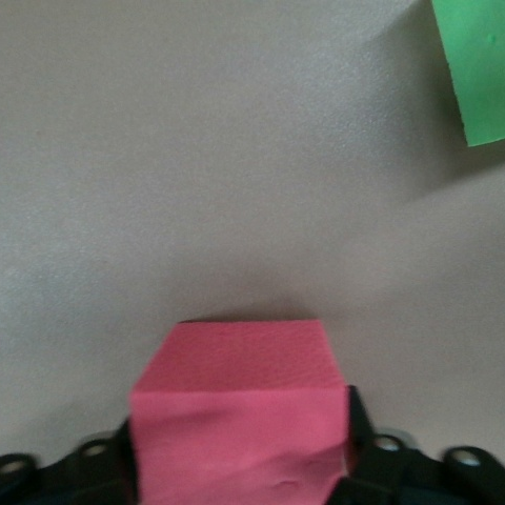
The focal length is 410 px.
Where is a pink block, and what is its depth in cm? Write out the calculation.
Location: (240, 409)
Edge pixels: (132, 412), (347, 412)
Apparent span = 347 - 132 = 215 px
True span ~ 6.0 cm
Depth = focal length * true span / apparent span = 410 * 6.0 / 215 = 11.4 cm
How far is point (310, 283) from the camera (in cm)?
16.6
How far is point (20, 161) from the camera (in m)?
0.155
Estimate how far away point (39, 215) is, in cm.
15.7
